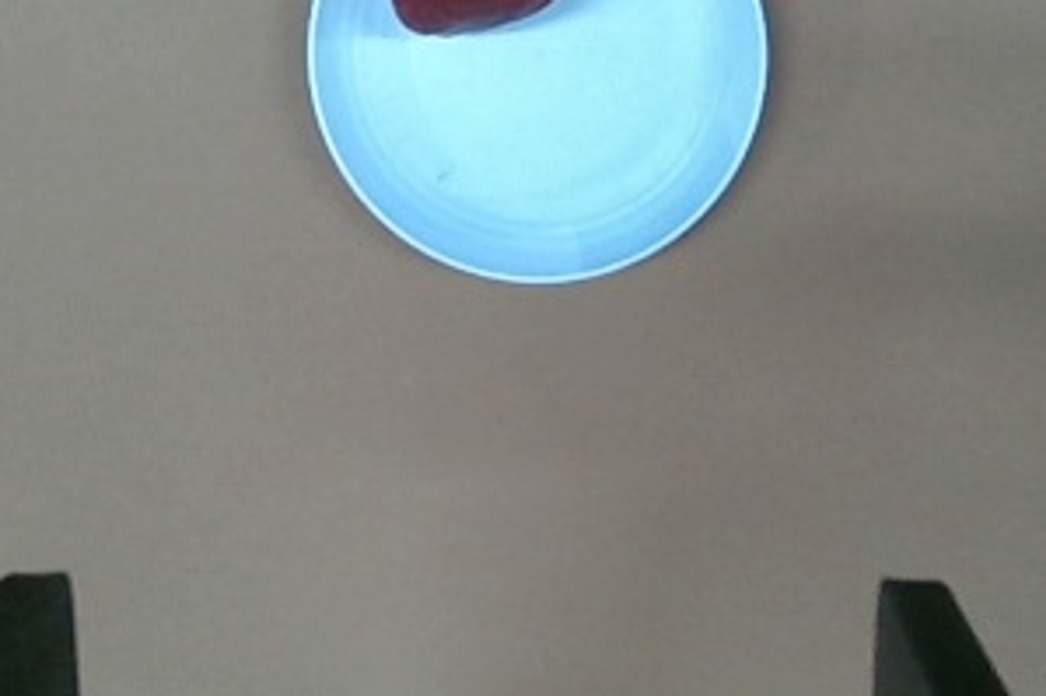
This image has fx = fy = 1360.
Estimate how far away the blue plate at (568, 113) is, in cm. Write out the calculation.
True size ≈ 19.7 cm
Opposite edges: (309, 54), (764, 54)
Size in the image = 764 - 309 = 455 px
Depth = focal length · true size / size in the image = 1360 · 19.7 / 455 = 58.9 cm
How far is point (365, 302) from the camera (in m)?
0.63
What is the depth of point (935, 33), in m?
0.60
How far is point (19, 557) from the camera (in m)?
0.67
